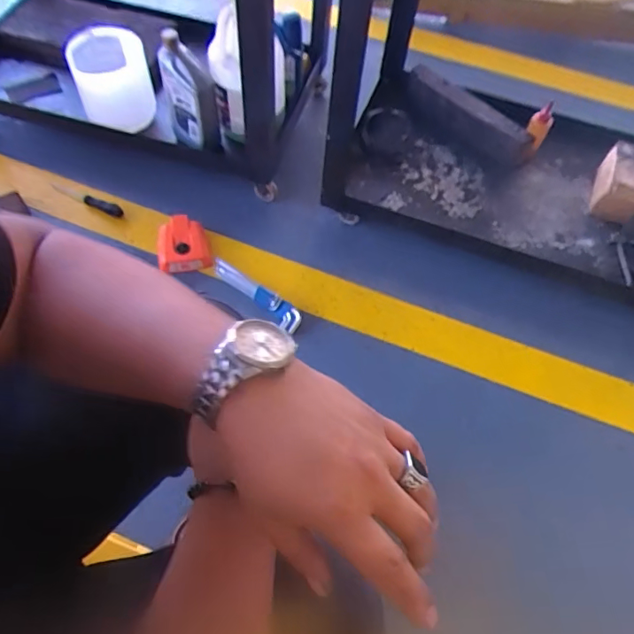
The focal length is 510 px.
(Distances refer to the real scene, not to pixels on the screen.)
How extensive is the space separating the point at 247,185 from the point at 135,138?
0.279m

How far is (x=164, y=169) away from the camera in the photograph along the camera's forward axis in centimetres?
123.1

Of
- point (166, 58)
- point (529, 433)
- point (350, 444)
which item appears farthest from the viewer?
point (166, 58)

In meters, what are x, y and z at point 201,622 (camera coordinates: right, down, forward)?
(-0.074, 0.195, 0.325)

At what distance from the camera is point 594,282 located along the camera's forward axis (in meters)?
1.010

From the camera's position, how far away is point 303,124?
1.297 meters

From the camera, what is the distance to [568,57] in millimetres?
1585

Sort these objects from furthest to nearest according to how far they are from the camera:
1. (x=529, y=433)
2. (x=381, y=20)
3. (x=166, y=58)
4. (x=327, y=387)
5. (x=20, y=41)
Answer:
(x=381, y=20)
(x=20, y=41)
(x=166, y=58)
(x=529, y=433)
(x=327, y=387)

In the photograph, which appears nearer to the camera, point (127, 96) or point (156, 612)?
point (156, 612)

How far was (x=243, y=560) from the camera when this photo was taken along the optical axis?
334mm

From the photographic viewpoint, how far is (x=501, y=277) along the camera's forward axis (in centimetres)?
105.7

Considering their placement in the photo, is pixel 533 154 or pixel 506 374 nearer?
pixel 506 374

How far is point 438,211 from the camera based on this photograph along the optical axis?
3.650 ft

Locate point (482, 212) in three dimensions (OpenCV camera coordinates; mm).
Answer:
(362, -230, 1118)

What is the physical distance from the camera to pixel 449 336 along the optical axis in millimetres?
1016

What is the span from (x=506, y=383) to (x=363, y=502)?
775 millimetres

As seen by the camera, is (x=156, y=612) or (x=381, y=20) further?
(x=381, y=20)

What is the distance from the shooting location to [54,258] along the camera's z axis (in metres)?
0.381

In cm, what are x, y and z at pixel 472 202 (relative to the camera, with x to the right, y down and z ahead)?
(34.5, -25.4, 113.2)

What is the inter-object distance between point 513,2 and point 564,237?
2.827ft

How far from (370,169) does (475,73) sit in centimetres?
57.5

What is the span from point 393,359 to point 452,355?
0.379 feet

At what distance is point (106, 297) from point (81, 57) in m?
1.100
